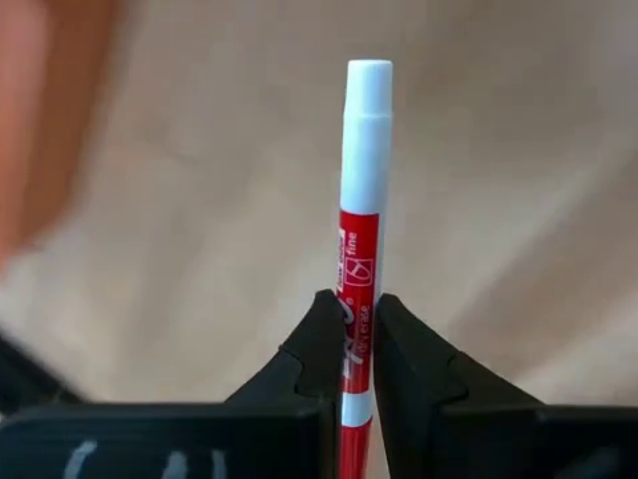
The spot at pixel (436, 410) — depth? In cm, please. Roughly 5.8 cm.
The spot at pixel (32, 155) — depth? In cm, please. Roughly 18.3 cm.
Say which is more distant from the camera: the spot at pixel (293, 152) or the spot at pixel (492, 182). The spot at pixel (293, 152).
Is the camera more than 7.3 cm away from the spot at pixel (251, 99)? Yes.
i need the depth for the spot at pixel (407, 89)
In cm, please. Roughly 15.0 cm.
